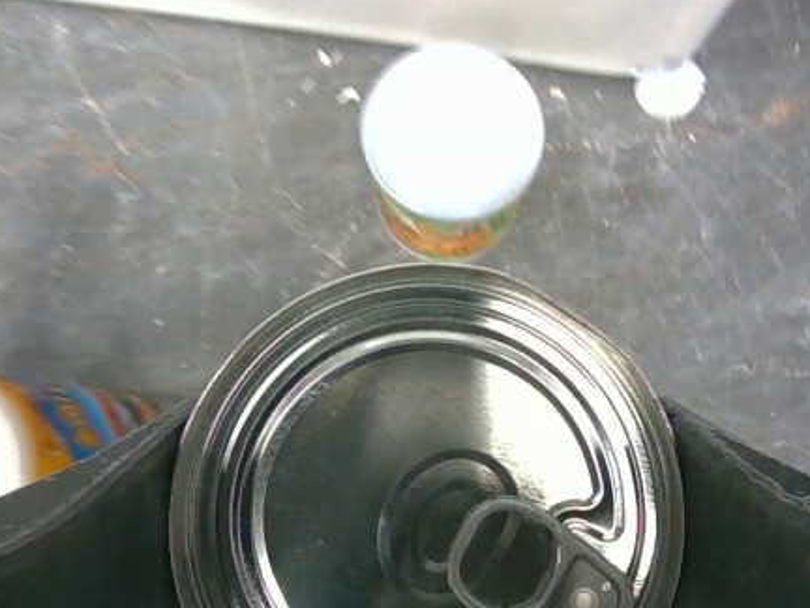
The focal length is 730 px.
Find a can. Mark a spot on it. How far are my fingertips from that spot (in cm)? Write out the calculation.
Where the fingertips would meet: at (431, 423), depth ≈ 14.9 cm
Can: at (417, 404), depth ≈ 11.9 cm
Ahead = object depth − fingertip depth = 11.9 − 14.9 = -3.0 cm
Right of the fingertips ≈ -0.2 cm
Down from the fingertips ≈ -0.6 cm
Total distance = √(ahead² + right² + down²) = √((-3.0)² + (-0.2)² + (-0.6)²) = 3.1 cm
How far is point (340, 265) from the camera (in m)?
0.38
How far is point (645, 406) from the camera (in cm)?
11.9
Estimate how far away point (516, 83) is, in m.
0.30
